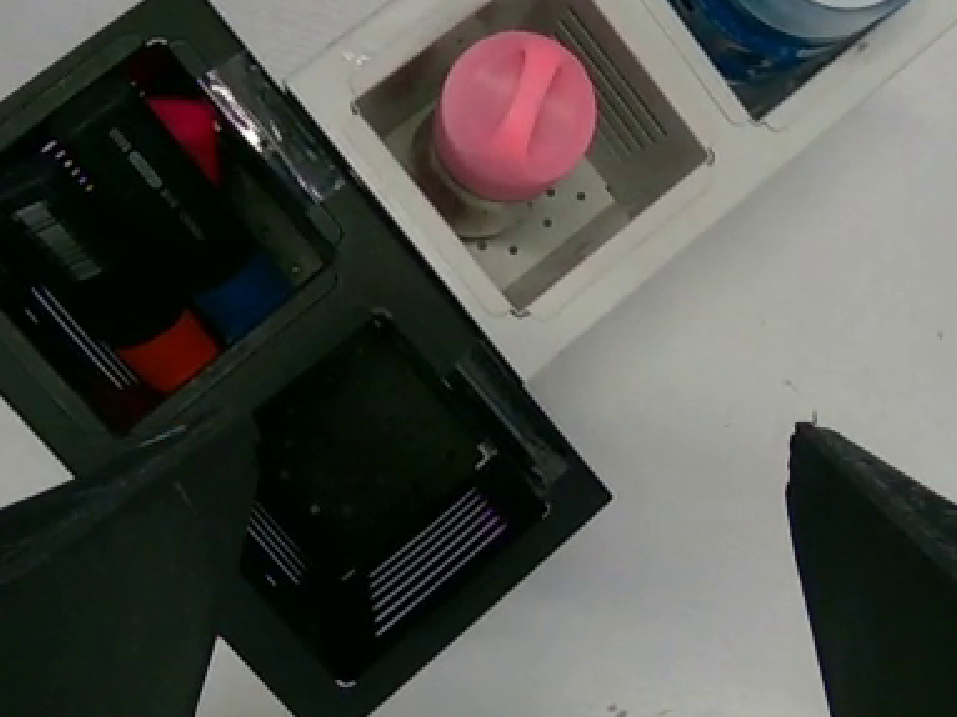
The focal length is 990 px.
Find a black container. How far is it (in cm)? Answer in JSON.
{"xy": [418, 480], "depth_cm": 38.0}
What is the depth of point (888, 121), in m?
0.443
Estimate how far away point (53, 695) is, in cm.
9.2
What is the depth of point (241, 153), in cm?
28.7
